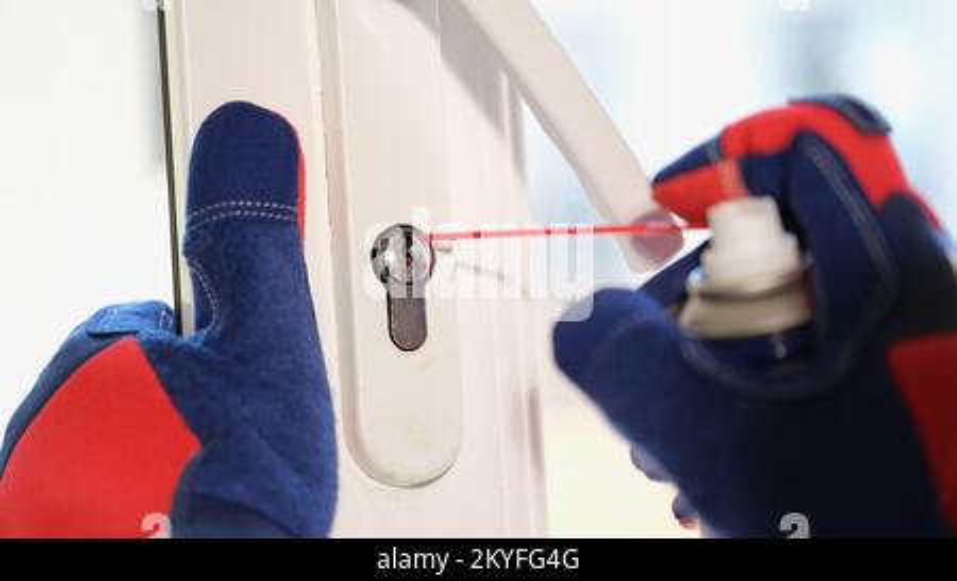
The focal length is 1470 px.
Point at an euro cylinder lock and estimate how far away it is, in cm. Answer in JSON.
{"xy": [405, 281], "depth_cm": 42.5}
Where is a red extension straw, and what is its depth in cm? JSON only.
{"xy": [564, 233], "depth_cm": 43.6}
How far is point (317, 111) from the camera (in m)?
0.42
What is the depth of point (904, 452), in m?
0.36
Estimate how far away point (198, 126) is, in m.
0.41
